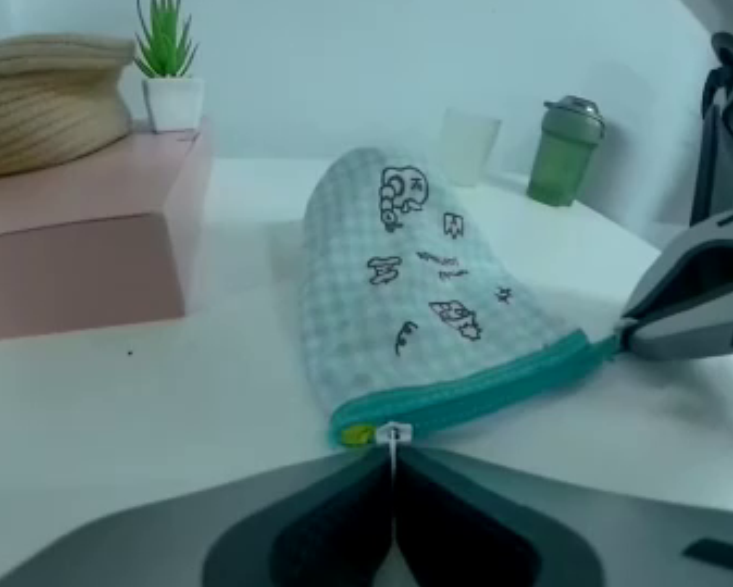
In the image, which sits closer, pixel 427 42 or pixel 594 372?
pixel 594 372

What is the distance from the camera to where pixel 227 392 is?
5.06 inches

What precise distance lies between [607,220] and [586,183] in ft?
1.317

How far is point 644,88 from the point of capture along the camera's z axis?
0.580m

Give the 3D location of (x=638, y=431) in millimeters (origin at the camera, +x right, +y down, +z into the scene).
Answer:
(134, 70, 125)

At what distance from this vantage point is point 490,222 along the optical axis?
0.331m

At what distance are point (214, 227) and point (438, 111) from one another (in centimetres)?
45.8

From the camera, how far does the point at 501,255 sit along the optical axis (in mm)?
269

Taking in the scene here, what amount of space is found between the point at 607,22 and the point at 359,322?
83.8cm

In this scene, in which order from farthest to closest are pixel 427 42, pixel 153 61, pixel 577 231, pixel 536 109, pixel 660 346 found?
pixel 536 109 → pixel 427 42 → pixel 577 231 → pixel 153 61 → pixel 660 346

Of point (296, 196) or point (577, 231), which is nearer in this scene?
point (296, 196)

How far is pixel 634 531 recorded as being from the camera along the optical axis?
43 millimetres

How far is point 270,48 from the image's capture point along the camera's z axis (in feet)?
1.319

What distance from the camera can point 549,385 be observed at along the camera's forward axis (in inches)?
5.33

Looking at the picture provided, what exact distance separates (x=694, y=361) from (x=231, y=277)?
32.5 cm

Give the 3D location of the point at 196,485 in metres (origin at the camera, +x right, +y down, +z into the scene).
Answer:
(-0.057, 0.064, 0.095)

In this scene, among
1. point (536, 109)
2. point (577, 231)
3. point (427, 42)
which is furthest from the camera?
point (536, 109)

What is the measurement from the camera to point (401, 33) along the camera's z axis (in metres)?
0.431

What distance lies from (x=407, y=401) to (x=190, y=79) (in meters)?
0.300

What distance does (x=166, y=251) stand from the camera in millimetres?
138

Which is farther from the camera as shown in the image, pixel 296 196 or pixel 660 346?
pixel 296 196

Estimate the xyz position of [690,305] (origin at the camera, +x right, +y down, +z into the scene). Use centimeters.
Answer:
(18.2, 0.7, 13.6)

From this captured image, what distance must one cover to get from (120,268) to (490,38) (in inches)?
24.95
